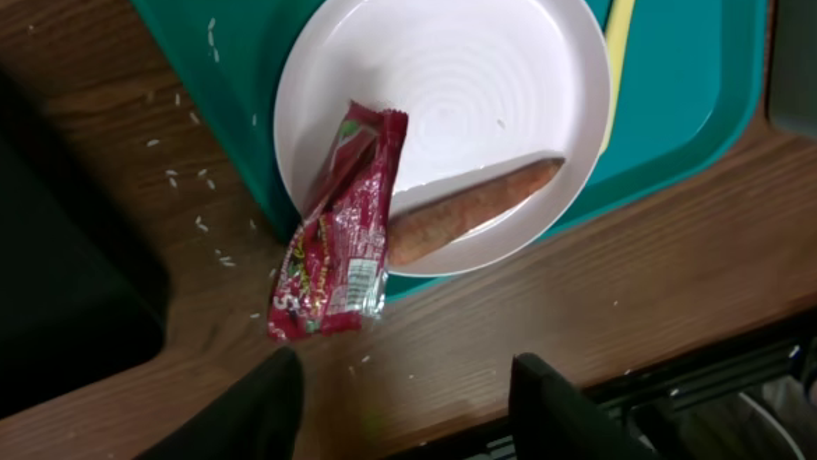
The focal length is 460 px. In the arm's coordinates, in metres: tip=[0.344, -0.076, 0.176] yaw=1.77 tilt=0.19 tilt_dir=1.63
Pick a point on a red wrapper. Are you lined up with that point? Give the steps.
Red wrapper: at (327, 297)
Spot straight below the gripper: (351, 138)
Gap right in the image ~ -0.019 m
Gap up in the image ~ -0.082 m
Image right, in the arm's axes = (cos(yaw), sin(yaw)) = (cos(1.77), sin(1.77)) = (-0.198, 0.980)
Image up, in the arm's axes = (-sin(yaw), cos(yaw)) = (-0.980, -0.198)
Move = gap right * image right + gap up * image up = -0.019 * (-0.198, 0.980) + (-0.082) * (-0.980, -0.198) = (0.084, -0.002) m
Goal = tip + move = (0.344, -0.076) + (0.084, -0.002) = (0.428, -0.078) m
Distance to move = sqrt(0.084**2 + (-0.002)**2) = 0.084 m
Lined up (within 0.02 m)? 0.084 >= 0.02, so no
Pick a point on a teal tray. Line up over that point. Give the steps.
Teal tray: at (690, 90)
Spot straight below the gripper: (351, 138)
Gap right in the image ~ 0.218 m
Gap up in the image ~ 0.010 m
Image right, in the arm's axes = (cos(yaw), sin(yaw)) = (cos(1.77), sin(1.77)) = (-0.198, 0.980)
Image up, in the arm's axes = (-sin(yaw), cos(yaw)) = (-0.980, -0.198)
Move = gap right * image right + gap up * image up = 0.218 * (-0.198, 0.980) + 0.010 * (-0.980, -0.198) = (-0.053, 0.212) m
Goal = tip + move = (0.344, -0.076) + (-0.053, 0.212) = (0.291, 0.136) m
Distance to move = sqrt((-0.053)**2 + 0.212**2) = 0.219 m
Lined up before the move (within 0.02 m)? 0.219 >= 0.02, so no
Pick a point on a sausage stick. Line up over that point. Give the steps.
Sausage stick: at (426, 228)
Spot straight below the gripper: (351, 138)
Gap right in the image ~ 0.043 m
Gap up in the image ~ -0.062 m
Image right, in the arm's axes = (cos(yaw), sin(yaw)) = (cos(1.77), sin(1.77)) = (-0.198, 0.980)
Image up, in the arm's axes = (-sin(yaw), cos(yaw)) = (-0.980, -0.198)
Move = gap right * image right + gap up * image up = 0.043 * (-0.198, 0.980) + (-0.062) * (-0.980, -0.198) = (0.052, 0.054) m
Goal = tip + move = (0.344, -0.076) + (0.052, 0.054) = (0.396, -0.022) m
Distance to move = sqrt(0.052**2 + 0.054**2) = 0.075 m
Lined up before the move (within 0.02 m)? 0.075 >= 0.02, so no
